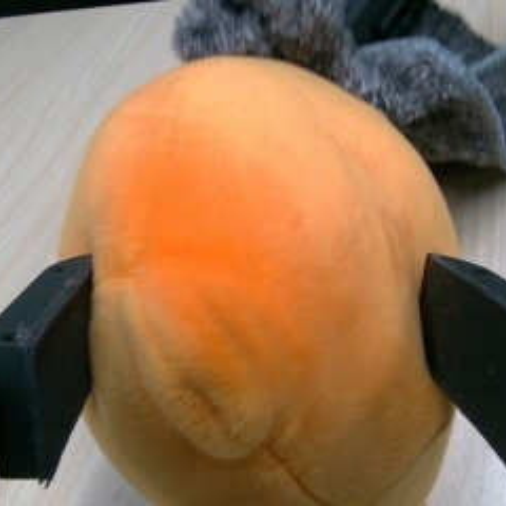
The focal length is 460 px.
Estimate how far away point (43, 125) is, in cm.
35.0
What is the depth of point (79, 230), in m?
0.093
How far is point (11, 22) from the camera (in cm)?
53.9
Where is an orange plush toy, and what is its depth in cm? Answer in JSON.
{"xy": [254, 285], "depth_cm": 7.7}
